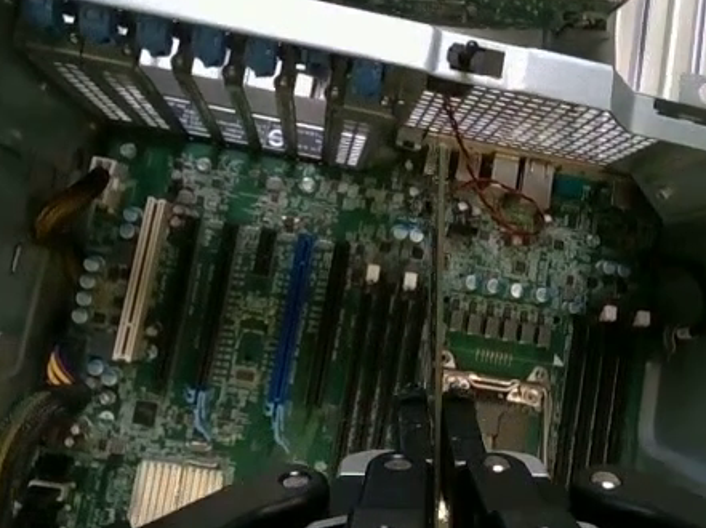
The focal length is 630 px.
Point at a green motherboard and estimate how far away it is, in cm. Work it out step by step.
Location: (253, 301)
Edge pixels: (58, 348), (563, 378)
Apparent size = √((563 - 58)² + (378 - 348)²) = 506 px
Actual size ≈ 26.8 cm
Distance = focal length × actual size / apparent size = 630 × 26.8 / 506 = 33.4 cm
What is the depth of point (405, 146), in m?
0.340
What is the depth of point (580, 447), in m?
0.354
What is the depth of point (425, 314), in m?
0.351
